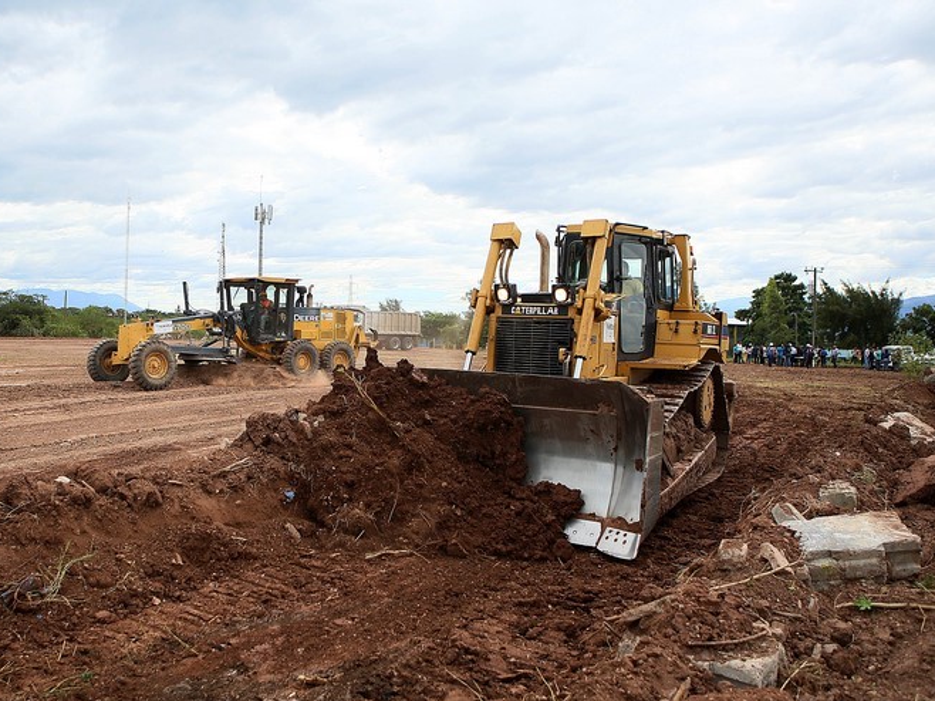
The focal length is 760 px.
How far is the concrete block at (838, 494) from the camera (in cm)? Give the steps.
Opposite edges: (818, 495), (857, 495)
Real span ~ 33.4 cm
Span in the image = 857 - 818 = 39 px
Depth = focal length * real span / span in the image = 760 * 33.4 / 39 = 650.9 cm
